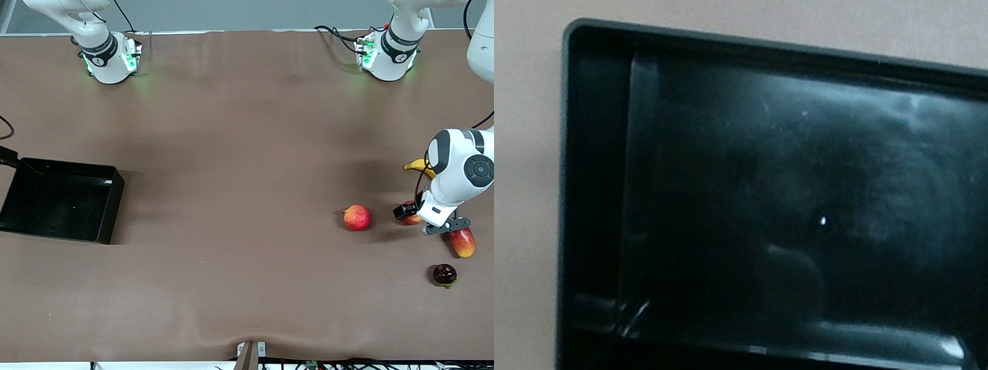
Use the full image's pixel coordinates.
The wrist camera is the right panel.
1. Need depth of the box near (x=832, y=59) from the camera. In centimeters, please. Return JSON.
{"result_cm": 37.5}
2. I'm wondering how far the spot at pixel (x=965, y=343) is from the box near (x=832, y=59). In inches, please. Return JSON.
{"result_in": 9.9}
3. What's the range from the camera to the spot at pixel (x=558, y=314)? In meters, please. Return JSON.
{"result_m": 0.402}
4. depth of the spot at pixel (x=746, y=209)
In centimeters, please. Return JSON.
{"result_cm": 47.6}
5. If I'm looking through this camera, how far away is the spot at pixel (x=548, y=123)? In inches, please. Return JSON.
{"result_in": 19.2}
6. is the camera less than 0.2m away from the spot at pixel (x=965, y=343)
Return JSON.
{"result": false}
